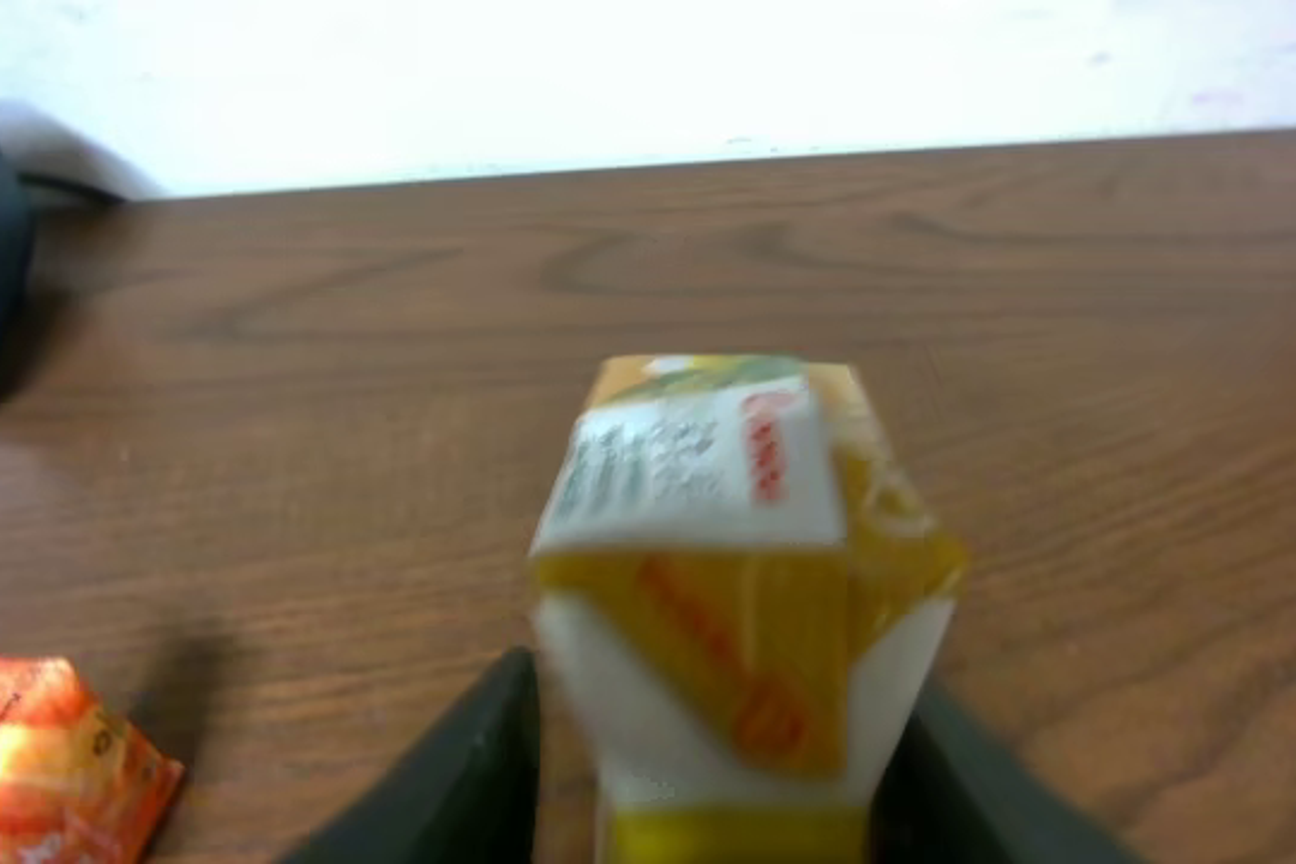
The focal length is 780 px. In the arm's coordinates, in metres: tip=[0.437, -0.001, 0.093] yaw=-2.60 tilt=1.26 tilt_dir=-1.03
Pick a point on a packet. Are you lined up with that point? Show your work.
Packet: at (51, 783)
Where the gripper would land if lowered straight down: (684, 714)
Error right in the picture ≈ -0.116 m
Error up in the picture ≈ 0.014 m, after correcting for the viewing angle (in raw pixels, the point is below the landing spot)
Picture right, in the arm's axes = (cos(yaw), sin(yaw)) = (cos(-2.60), sin(-2.60)) = (-0.857, -0.516)
Picture up, in the arm's axes = (-sin(yaw), cos(yaw)) = (0.516, -0.857)
Move = error right * picture right + error up * picture up = -0.116 * (-0.857, -0.516) + 0.014 * (0.516, -0.857) = (0.107, 0.048) m
New position = tip + move = (0.437, -0.001) + (0.107, 0.048) = (0.544, 0.047) m
Length of the move = sqrt(0.107^2 + 0.048^2) = 0.117 m
Lined up (within 0.02 m)? 0.117 >= 0.02, so no
